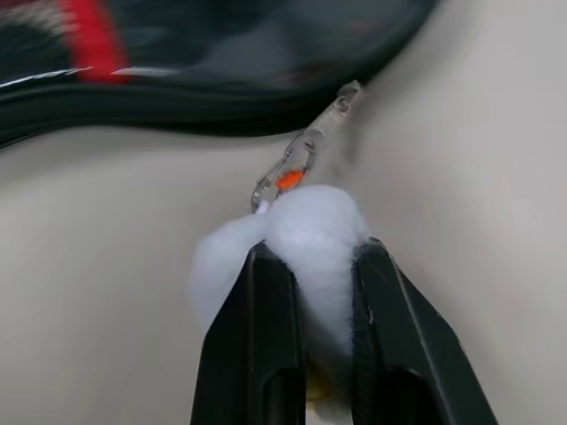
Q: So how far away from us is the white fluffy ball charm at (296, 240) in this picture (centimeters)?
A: About 7.9 cm.
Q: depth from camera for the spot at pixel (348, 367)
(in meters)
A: About 0.075 m.
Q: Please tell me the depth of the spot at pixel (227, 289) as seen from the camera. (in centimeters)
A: About 9.2 cm.
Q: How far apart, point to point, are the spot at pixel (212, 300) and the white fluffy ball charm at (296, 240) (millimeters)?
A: About 27 mm.
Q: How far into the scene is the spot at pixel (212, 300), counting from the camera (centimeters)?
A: About 9.4 cm.
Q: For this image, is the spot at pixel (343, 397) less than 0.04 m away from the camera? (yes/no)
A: No.
